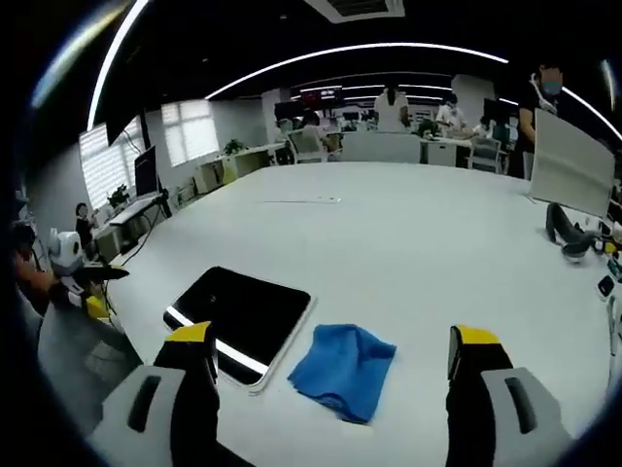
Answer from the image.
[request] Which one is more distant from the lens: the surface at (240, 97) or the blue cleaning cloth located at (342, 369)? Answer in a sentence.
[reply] Depth comparison of the surface at (240, 97) and the blue cleaning cloth located at (342, 369): the farther is the surface at (240, 97).
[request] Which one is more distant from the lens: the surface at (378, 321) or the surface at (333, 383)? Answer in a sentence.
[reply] Depth comparison of the surface at (378, 321) and the surface at (333, 383): the farther is the surface at (378, 321).
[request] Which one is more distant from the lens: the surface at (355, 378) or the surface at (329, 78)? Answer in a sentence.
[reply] Depth comparison of the surface at (355, 378) and the surface at (329, 78): the farther is the surface at (329, 78).
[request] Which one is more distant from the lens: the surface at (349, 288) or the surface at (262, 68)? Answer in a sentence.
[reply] Depth comparison of the surface at (349, 288) and the surface at (262, 68): the farther is the surface at (262, 68).
